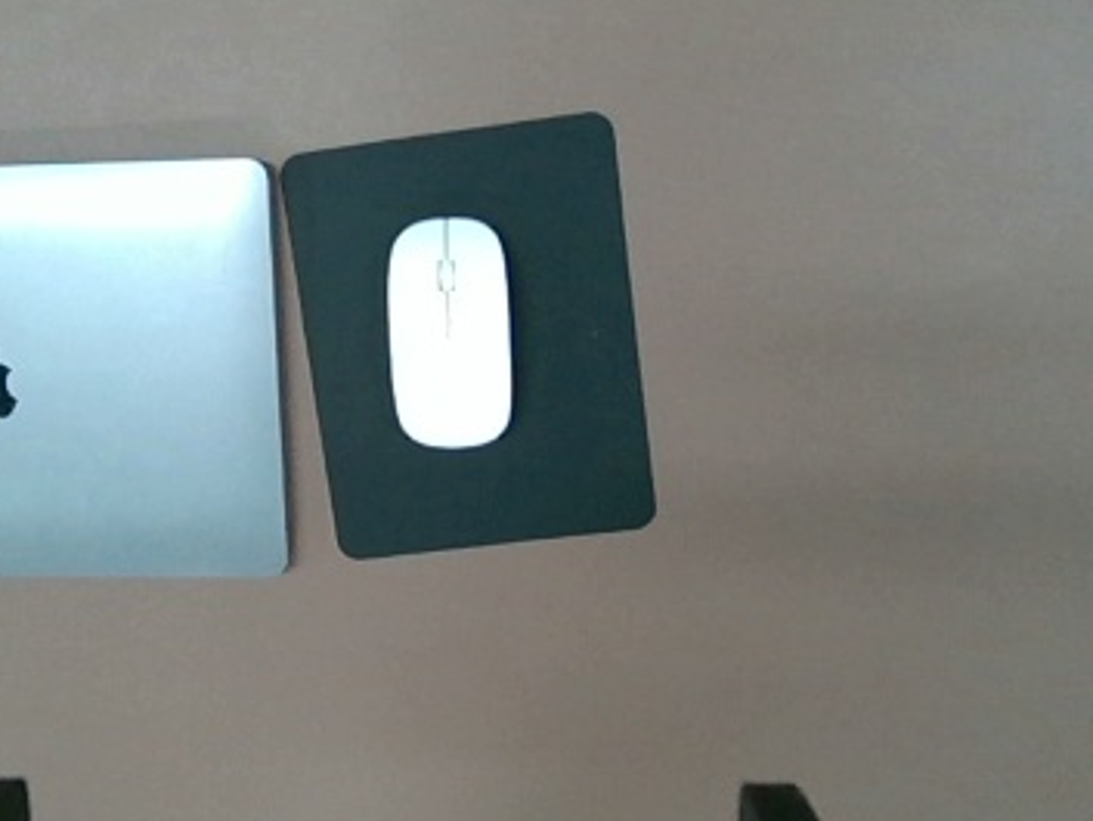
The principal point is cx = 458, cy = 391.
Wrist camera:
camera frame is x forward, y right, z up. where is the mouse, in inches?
22.6, -0.3, 2.4
